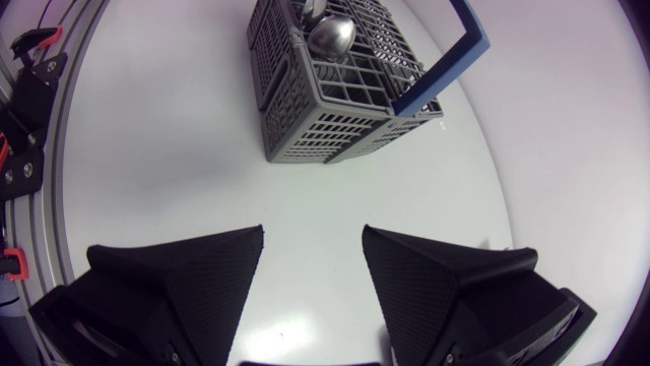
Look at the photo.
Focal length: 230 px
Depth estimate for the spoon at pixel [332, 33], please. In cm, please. 13.1 cm.
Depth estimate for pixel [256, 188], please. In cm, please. 22.2 cm.
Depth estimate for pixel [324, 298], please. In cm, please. 21.5 cm.
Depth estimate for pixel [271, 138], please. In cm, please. 22.0 cm.
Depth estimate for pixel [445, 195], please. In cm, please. 35.9 cm.
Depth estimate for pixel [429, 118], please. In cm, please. 18.9 cm.
